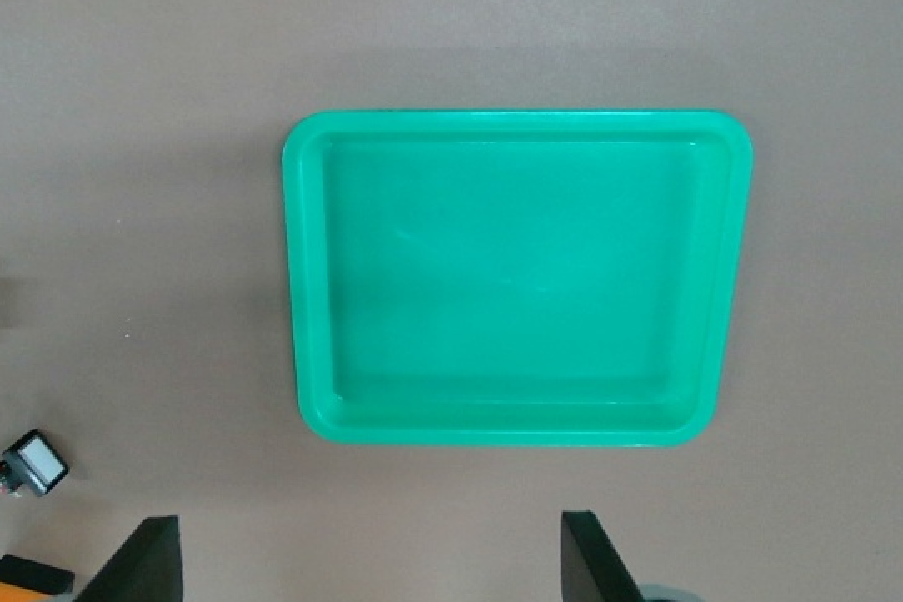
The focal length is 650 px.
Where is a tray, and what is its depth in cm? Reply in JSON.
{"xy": [512, 277], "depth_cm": 50.2}
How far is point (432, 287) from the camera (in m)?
0.508
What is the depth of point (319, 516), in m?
0.581
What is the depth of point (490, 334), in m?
0.519
